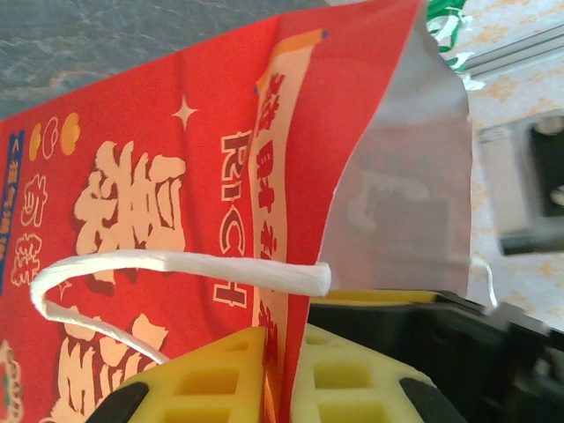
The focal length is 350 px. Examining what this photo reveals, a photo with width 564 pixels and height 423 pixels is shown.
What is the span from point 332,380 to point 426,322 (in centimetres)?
3.5

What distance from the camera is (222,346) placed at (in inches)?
3.03

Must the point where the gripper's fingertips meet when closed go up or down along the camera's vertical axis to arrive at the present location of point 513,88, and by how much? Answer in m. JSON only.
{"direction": "up", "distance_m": 0.278}

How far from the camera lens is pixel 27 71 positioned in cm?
27.3

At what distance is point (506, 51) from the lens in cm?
66.4

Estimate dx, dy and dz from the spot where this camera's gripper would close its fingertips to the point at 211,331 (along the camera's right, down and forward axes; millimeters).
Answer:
(-24, 7, 27)

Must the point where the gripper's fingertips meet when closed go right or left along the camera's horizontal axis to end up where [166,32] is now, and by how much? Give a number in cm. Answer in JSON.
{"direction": "left", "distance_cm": 11.8}

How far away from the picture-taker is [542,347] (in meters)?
0.080

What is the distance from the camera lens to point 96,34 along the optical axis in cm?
31.1

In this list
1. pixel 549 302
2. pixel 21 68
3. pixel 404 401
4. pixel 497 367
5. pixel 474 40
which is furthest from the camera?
pixel 474 40

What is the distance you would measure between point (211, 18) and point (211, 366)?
1.393 feet

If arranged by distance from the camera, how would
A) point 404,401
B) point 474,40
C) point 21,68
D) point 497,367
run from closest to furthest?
point 404,401
point 497,367
point 21,68
point 474,40

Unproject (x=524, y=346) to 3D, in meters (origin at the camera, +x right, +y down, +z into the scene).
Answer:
(0.059, 0.032, 0.082)

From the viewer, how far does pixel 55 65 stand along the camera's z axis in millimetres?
287

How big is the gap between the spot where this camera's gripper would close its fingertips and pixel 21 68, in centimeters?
30.8

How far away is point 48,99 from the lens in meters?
0.281

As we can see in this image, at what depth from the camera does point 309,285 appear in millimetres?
67

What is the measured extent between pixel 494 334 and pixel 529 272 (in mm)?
665

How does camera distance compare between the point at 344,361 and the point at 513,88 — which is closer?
the point at 344,361

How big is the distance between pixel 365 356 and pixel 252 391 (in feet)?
0.082

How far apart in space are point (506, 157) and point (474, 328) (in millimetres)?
48

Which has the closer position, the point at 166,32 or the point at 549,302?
the point at 166,32

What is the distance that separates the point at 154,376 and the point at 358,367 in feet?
0.131

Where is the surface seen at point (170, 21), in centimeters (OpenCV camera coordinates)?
(-11.4, -20.2, 36.4)

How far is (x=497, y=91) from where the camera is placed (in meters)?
0.693

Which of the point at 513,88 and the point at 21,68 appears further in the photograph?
the point at 513,88

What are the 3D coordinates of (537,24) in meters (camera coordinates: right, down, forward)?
(0.458, -0.332, 0.607)
